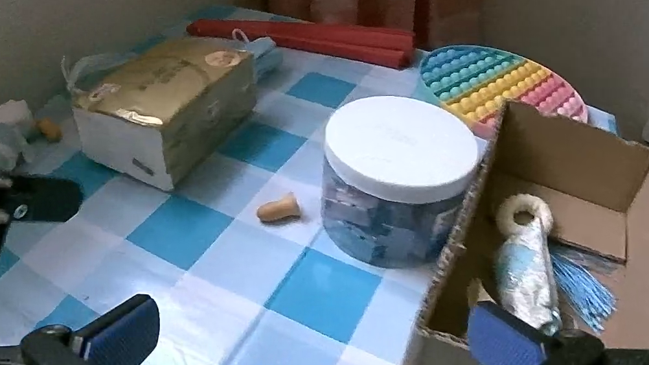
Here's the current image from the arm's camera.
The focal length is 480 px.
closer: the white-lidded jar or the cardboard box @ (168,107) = The white-lidded jar.
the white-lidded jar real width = 3.4 inches.
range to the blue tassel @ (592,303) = 10.6 inches.
